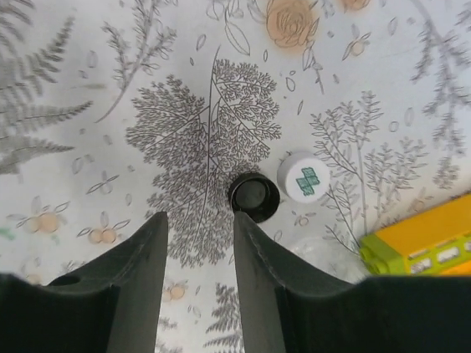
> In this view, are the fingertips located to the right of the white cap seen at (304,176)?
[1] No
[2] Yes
1
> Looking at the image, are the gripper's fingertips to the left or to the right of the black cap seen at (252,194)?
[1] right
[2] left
2
